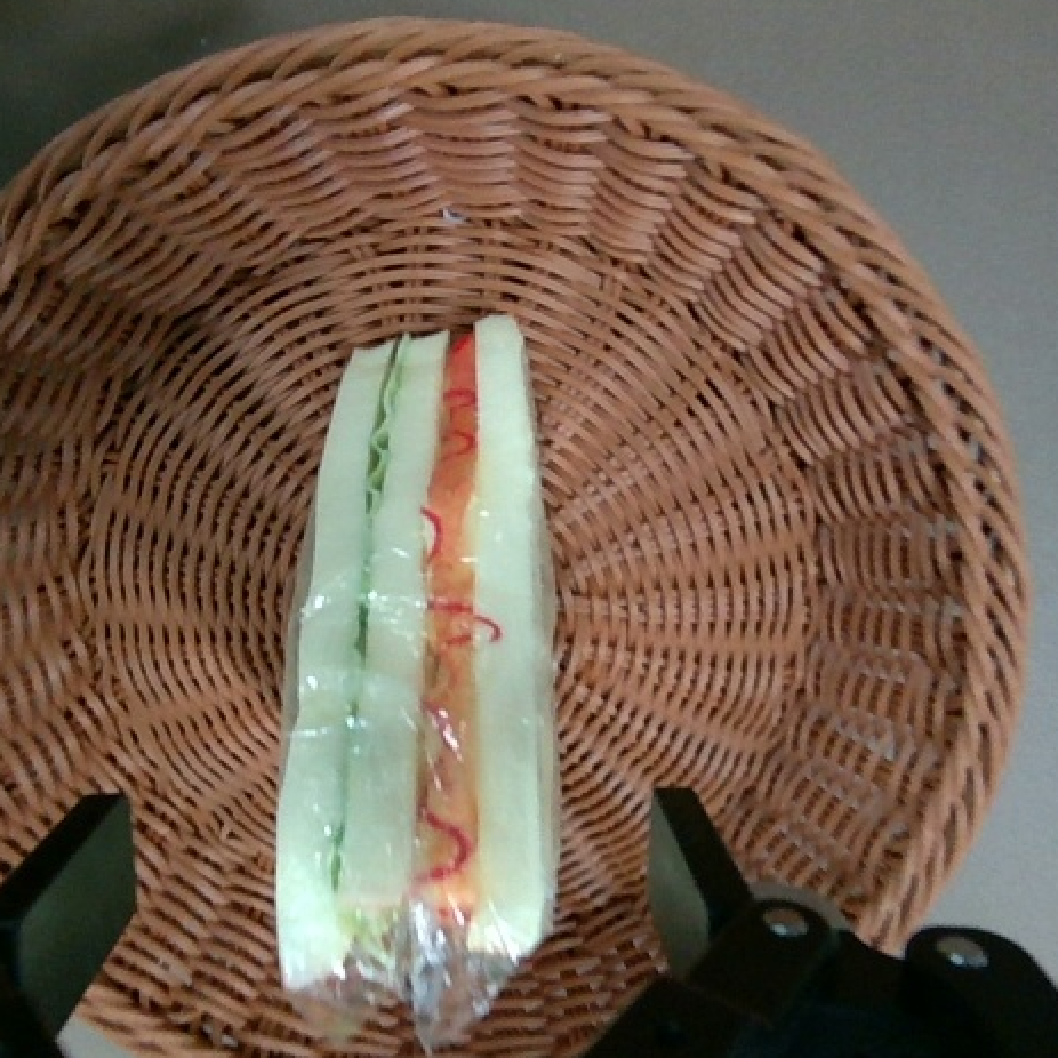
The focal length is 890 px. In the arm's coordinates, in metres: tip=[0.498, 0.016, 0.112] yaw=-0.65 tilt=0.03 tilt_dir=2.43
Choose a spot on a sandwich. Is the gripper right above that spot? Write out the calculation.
Sandwich: at (423, 652)
Spot straight below the gripper: (447, 809)
Error right in the picture ≈ -0.005 m
Error up in the picture ≈ 0.025 m
Picture right, in the arm's axes = (cos(yaw), sin(yaw)) = (cos(-0.65), sin(-0.65)) = (0.796, -0.605)
Picture up, in the arm's axes = (-sin(yaw), cos(yaw)) = (0.605, 0.796)
Move = error right * picture right + error up * picture up = -0.005 * (0.796, -0.605) + 0.025 * (0.605, 0.796) = (0.011, 0.023) m
Goal = tip + move = (0.498, 0.016) + (0.011, 0.023) = (0.509, 0.039) m
Distance to move = sqrt(0.011^2 + 0.023^2) = 0.025 m
Lined up (within 0.02 m)? 0.025 >= 0.02, so no
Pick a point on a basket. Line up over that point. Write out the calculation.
Basket: at (782, 538)
Spot straight below the gripper: (447, 809)
Error right in the picture ≈ 0.087 m
Error up in the picture ≈ 0.033 m
Picture right, in the arm's axes = (cos(yaw), sin(yaw)) = (cos(-0.65), sin(-0.65)) = (0.796, -0.605)
Picture up, in the arm's axes = (-sin(yaw), cos(yaw)) = (0.605, 0.796)
Move = error right * picture right + error up * picture up = 0.087 * (0.796, -0.605) + 0.033 * (0.605, 0.796) = (0.089, -0.026) m
Goal = tip + move = (0.498, 0.016) + (0.089, -0.026) = (0.587, -0.010) m
Distance to move = sqrt(0.089^2 + (-0.026)^2) = 0.093 m
Already lined up (within 0.02 m)? 0.093 >= 0.02, so no
